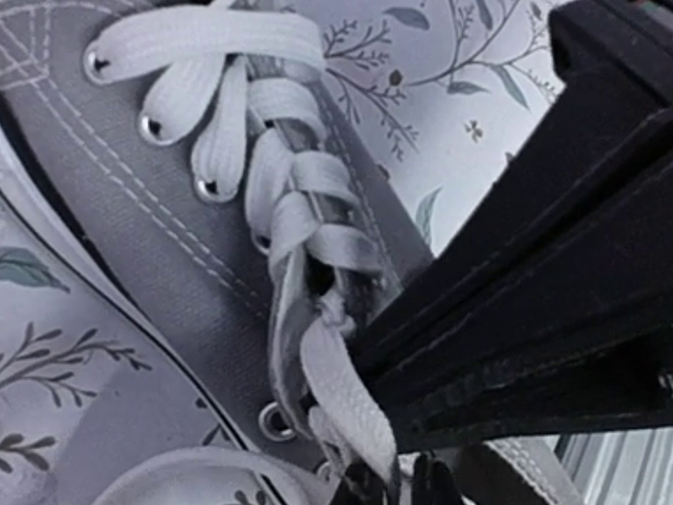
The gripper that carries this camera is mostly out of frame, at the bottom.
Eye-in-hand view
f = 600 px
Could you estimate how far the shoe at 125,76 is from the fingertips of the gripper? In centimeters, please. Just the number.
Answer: 8.5
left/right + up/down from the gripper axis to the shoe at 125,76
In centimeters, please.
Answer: left by 4.8; up by 6.2
